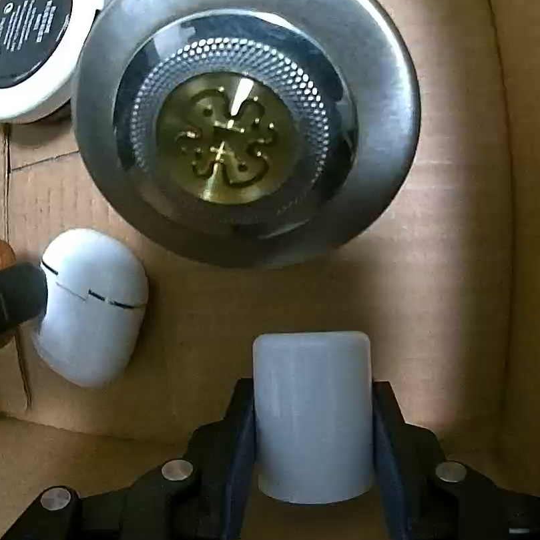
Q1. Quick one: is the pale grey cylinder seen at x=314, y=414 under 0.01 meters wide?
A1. no

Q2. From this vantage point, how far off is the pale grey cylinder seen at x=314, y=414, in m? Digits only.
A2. 0.093

